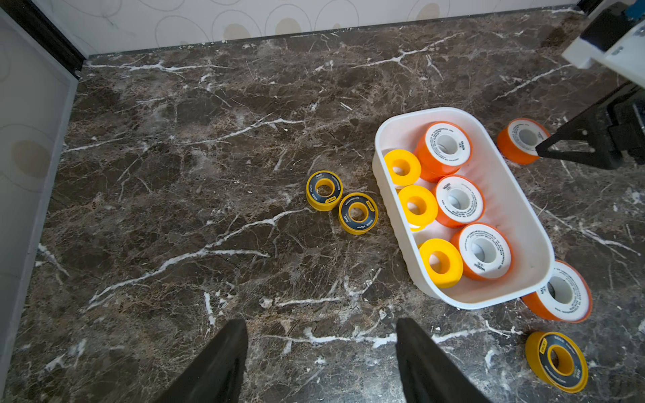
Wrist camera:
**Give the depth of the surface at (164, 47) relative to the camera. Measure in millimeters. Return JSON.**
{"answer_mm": 470}

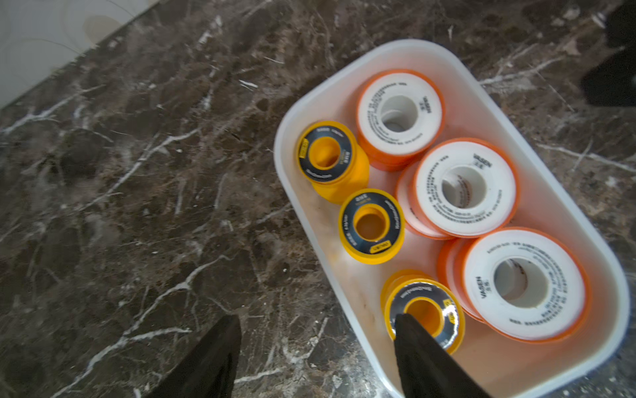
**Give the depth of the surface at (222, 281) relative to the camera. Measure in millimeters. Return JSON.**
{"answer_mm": 249}

